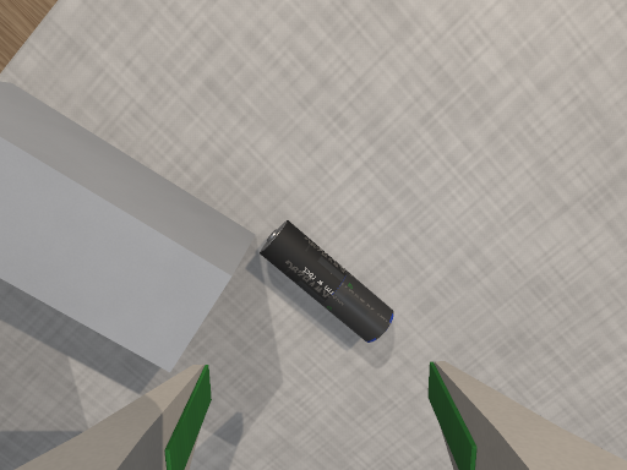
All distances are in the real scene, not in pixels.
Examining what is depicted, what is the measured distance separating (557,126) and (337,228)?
0.113 meters

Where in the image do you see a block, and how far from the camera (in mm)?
(107, 234), 152 mm

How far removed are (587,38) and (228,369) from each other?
23.7 centimetres

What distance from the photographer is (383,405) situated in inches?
9.38

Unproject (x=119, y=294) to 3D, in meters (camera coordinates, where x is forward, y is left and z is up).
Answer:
(0.158, 0.072, -0.022)

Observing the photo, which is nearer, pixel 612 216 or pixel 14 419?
pixel 612 216

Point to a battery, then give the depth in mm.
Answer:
(327,282), 198 mm

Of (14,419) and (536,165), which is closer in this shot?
(536,165)

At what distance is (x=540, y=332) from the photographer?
8.88 inches

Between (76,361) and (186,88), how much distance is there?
6.26 inches

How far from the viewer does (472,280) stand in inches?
8.61

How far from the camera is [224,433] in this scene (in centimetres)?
24.4

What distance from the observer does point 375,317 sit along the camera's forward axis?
0.203 meters

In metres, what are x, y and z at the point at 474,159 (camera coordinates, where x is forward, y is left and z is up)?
(0.203, -0.077, 0.036)

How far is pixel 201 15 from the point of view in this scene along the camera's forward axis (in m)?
0.188

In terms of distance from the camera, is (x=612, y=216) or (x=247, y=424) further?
(x=247, y=424)

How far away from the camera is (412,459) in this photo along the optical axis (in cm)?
24.7

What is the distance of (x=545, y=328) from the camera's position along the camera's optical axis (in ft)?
0.738

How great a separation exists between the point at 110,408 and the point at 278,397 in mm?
96
